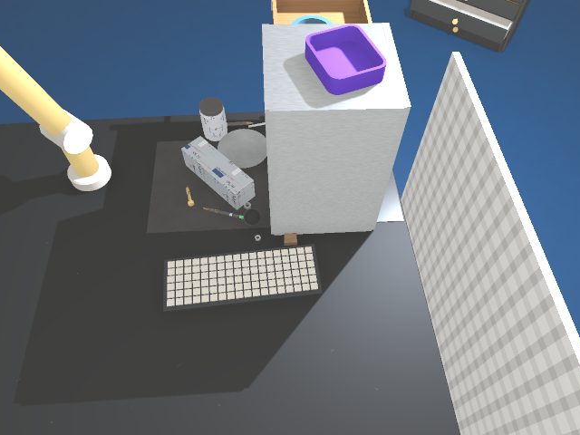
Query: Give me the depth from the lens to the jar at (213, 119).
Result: Around 127.1 centimetres
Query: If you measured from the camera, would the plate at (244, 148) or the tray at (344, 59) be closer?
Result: The tray
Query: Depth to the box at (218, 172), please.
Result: Around 120.3 centimetres
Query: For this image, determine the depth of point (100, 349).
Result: Around 103.4 centimetres
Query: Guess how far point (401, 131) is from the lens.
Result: Around 89.6 centimetres
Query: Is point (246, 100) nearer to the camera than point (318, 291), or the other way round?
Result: Point (318, 291)
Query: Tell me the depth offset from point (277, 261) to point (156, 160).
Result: Around 18.1 centimetres
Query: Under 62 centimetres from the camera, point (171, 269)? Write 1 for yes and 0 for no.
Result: 0
